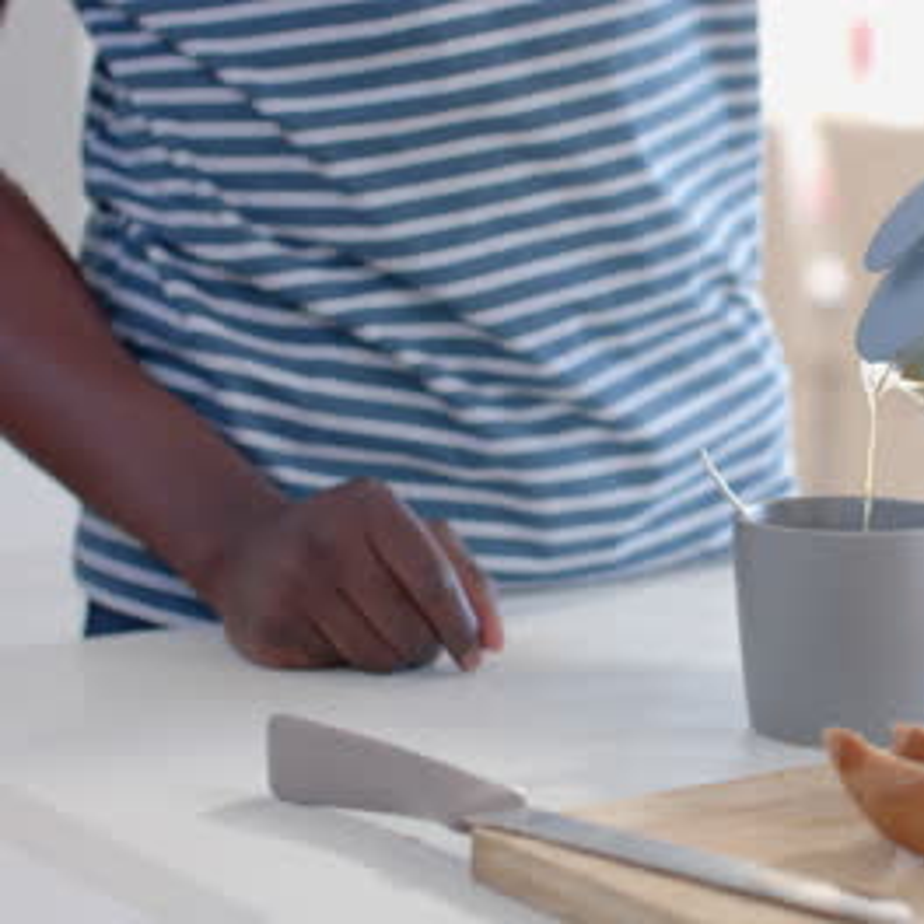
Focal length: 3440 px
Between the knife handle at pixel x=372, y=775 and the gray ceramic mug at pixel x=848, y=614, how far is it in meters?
0.22 m

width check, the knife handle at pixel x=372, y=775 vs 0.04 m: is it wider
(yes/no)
no

